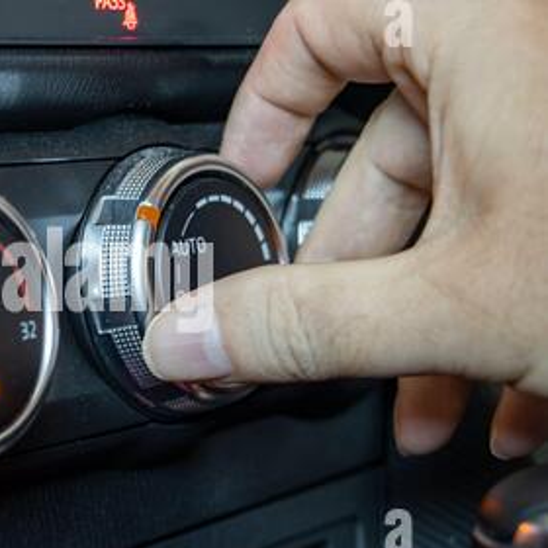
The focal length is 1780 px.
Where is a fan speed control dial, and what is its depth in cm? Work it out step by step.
Pixel: (165, 261)
Opposite edges: (126, 392), (198, 155)
Apparent size = √((198 - 126)² + (392 - 155)²) = 248 px
True size ≈ 5.2 cm
Distance from the camera = focal length × true size / apparent size = 1780 × 5.2 / 248 = 37.3 cm
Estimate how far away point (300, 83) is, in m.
0.402
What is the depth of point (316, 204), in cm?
42.6
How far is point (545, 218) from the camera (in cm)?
32.9
